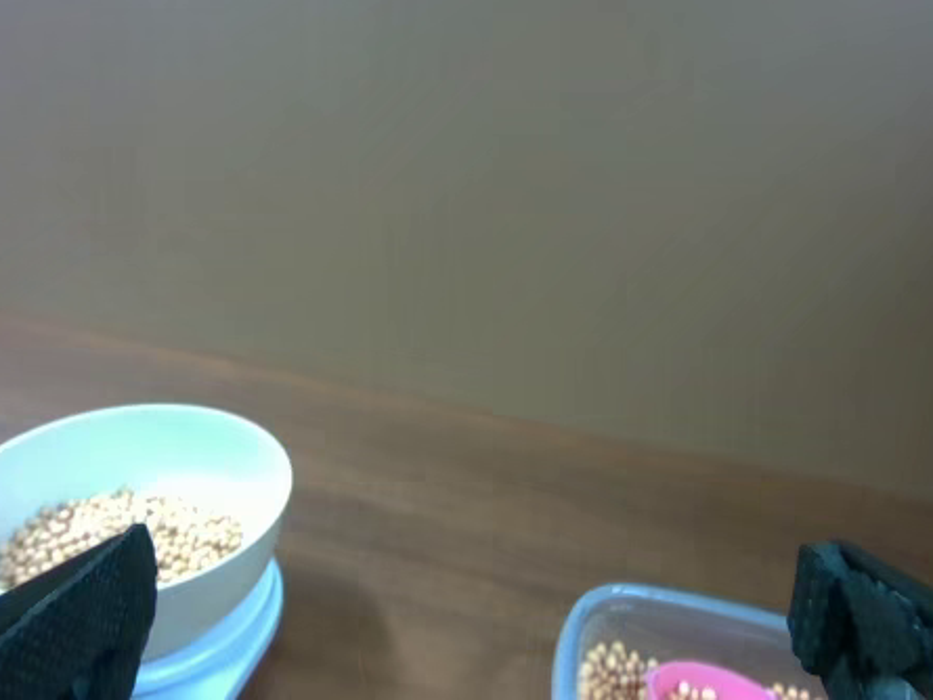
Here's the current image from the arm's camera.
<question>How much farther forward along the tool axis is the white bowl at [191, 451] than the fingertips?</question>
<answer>Roughly 0.288 m</answer>
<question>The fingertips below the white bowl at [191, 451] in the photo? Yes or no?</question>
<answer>Yes</answer>
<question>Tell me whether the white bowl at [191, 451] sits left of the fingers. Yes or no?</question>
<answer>Yes</answer>
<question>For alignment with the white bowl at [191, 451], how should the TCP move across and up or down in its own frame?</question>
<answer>Left 0.191 m and down 0.186 m</answer>
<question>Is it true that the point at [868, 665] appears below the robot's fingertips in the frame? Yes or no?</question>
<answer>Yes</answer>
